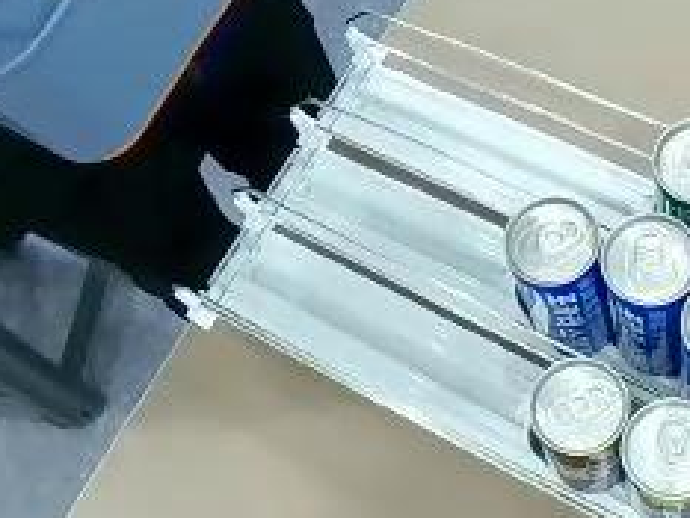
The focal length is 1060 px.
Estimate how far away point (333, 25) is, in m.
1.941
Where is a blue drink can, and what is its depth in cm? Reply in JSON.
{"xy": [650, 259], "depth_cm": 53.5}
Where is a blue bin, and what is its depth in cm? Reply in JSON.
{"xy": [75, 66], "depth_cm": 45.0}
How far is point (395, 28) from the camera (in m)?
0.788
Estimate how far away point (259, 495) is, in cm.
69.4
